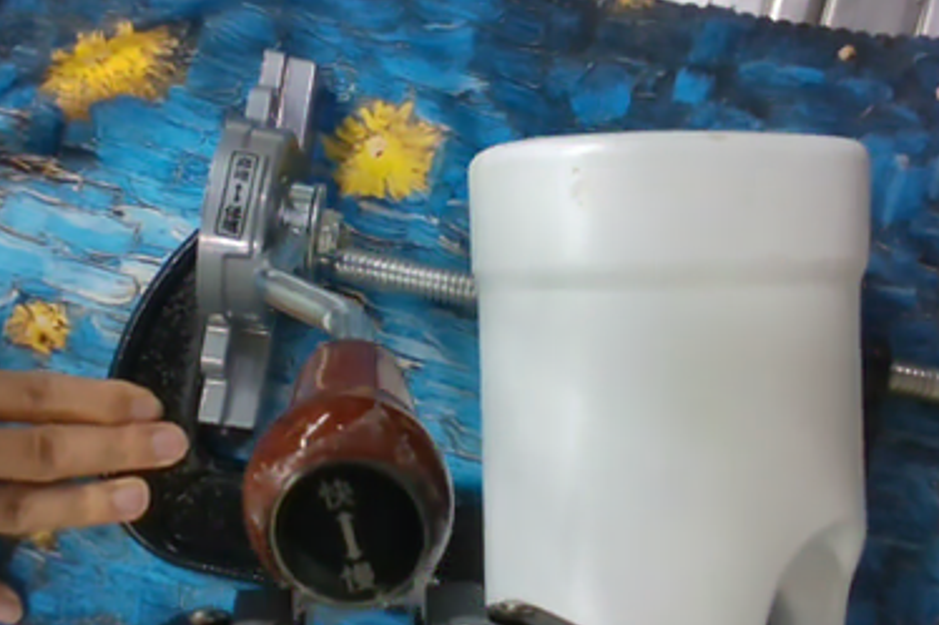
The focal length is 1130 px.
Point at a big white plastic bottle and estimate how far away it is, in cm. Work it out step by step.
Position in the image: (671, 244)
Opposite edges: (485, 441), (859, 441)
Apparent size = 859 - 485 = 374 px
Physical size: about 11.7 cm
Distance from the camera = focal length * physical size / apparent size = 1130 * 11.7 / 374 = 35.4 cm
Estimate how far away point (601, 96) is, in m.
0.47
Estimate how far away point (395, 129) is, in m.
0.47
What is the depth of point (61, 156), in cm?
47.0
